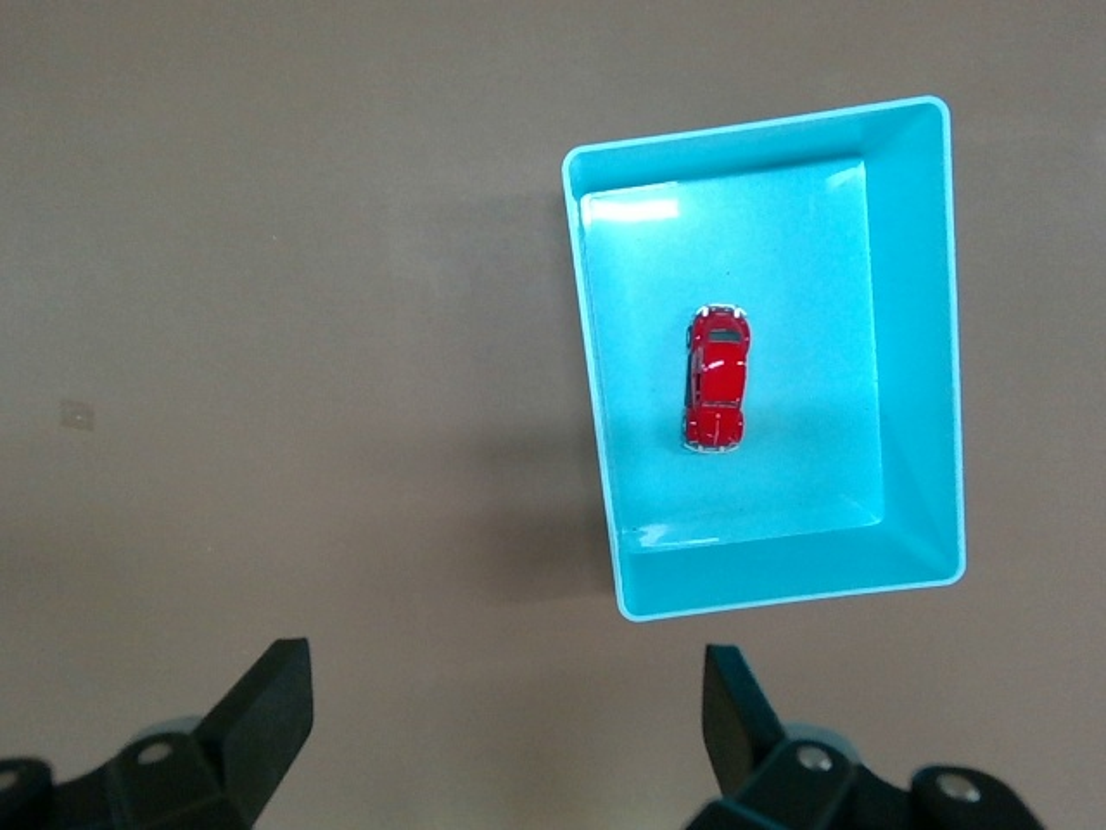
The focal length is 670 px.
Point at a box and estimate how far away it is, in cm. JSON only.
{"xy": [916, 344], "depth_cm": 46.9}
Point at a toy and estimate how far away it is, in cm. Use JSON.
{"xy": [716, 376], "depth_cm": 50.0}
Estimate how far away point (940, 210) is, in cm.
42.2
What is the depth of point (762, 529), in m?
0.555
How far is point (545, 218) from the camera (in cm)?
52.1
